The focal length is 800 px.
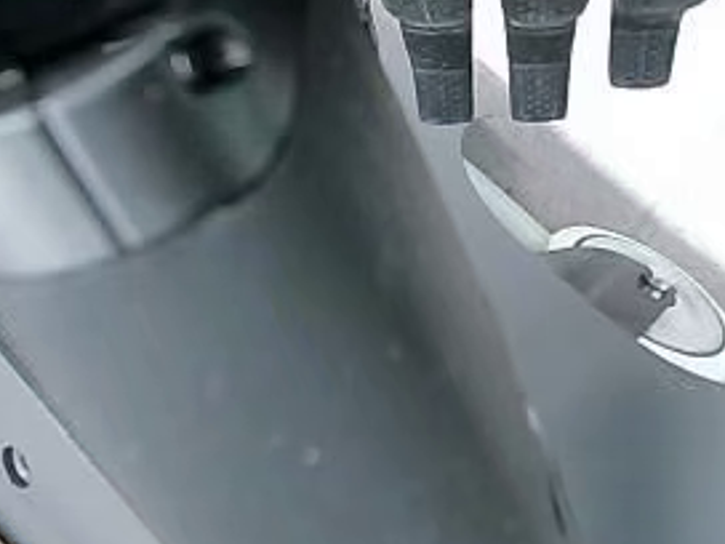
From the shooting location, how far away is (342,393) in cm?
6.6

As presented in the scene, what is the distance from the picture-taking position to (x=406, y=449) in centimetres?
7.1

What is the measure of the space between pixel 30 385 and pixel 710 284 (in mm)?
457

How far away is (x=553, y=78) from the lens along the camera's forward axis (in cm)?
17.5

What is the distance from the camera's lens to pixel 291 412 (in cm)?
6.5

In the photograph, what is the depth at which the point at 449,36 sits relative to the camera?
0.15m

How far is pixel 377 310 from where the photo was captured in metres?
0.07

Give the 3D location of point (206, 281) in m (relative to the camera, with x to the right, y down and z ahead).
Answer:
(-0.011, 0.000, 0.058)

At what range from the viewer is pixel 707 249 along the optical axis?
0.54 metres

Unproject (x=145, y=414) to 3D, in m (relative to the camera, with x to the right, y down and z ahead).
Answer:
(-0.016, 0.011, 0.064)

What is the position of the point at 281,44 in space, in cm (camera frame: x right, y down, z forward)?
(-0.6, -1.6, 5.5)

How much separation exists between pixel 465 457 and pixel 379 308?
0.063ft

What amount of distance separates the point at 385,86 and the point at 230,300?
22 mm

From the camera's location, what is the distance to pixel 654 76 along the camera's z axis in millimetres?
156

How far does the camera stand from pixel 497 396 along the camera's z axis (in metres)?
0.08

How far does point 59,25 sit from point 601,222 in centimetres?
55.7

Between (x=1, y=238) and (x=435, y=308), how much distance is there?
0.112 feet
